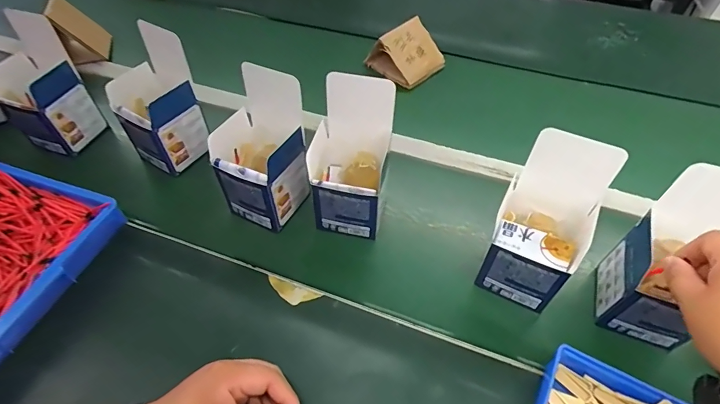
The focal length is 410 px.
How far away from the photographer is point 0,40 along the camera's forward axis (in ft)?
2.658

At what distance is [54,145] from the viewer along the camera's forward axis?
599 mm

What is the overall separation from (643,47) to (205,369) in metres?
0.953

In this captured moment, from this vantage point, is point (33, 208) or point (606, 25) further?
point (606, 25)

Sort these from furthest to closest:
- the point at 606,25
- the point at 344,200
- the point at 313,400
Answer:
the point at 606,25 → the point at 344,200 → the point at 313,400

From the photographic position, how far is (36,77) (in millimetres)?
531

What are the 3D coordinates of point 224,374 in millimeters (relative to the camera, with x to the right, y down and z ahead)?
(-117, 149, 353)

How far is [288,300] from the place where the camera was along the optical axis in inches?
18.74

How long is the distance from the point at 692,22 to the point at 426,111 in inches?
21.45

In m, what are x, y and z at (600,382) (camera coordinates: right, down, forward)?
(0.232, 0.175, 0.394)

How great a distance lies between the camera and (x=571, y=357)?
396mm

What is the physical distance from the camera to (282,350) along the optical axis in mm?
459

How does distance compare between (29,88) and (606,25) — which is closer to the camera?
(29,88)

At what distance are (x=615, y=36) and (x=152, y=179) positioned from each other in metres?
0.911

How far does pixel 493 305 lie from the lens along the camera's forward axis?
496mm

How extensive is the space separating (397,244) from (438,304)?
3.64 inches

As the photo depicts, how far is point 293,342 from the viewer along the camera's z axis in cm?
46.3

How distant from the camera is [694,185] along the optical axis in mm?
375

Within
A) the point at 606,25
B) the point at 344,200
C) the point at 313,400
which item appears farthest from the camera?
the point at 606,25

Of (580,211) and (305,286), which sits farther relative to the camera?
(305,286)

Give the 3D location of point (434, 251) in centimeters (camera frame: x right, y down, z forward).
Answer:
(9.5, 6.3, 52.1)

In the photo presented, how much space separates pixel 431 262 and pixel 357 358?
0.151 meters

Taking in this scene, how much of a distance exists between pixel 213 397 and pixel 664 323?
0.432m
